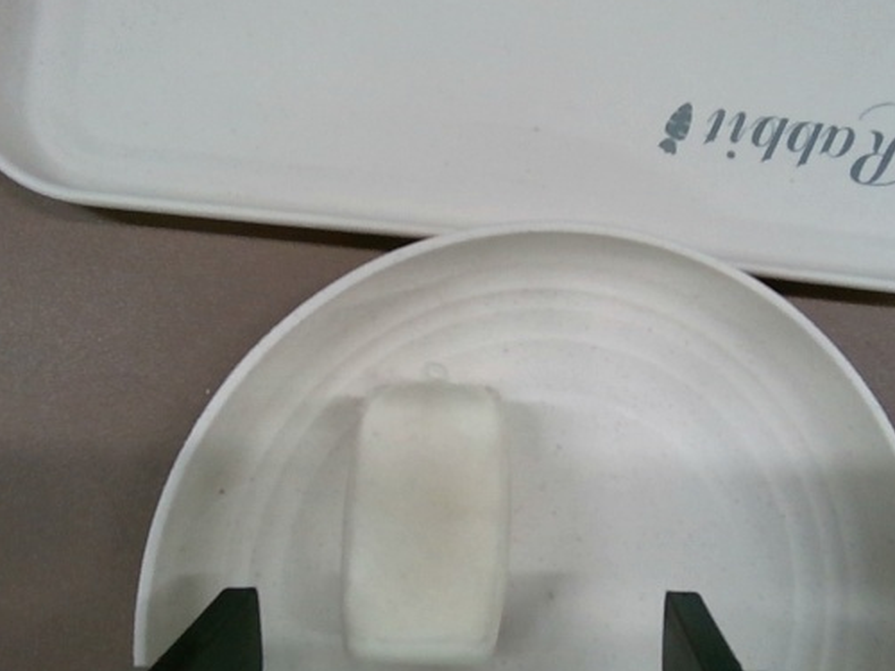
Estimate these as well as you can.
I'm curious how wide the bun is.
1.4 inches
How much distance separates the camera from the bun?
6.1 inches
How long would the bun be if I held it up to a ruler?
2.5 inches
